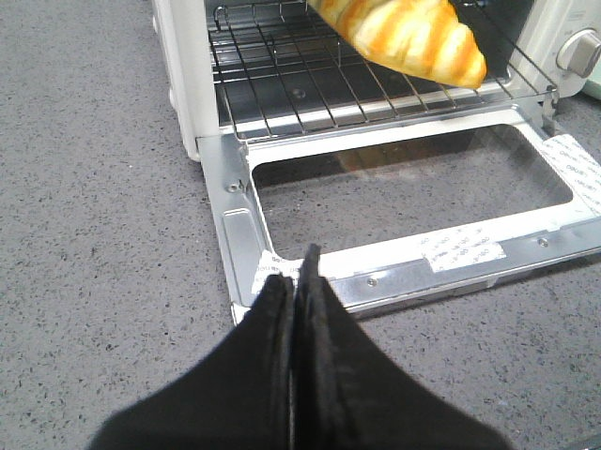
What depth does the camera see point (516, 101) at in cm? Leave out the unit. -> 39.8
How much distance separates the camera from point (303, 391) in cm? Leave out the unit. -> 9.0
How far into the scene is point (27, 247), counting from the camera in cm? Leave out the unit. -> 32.6
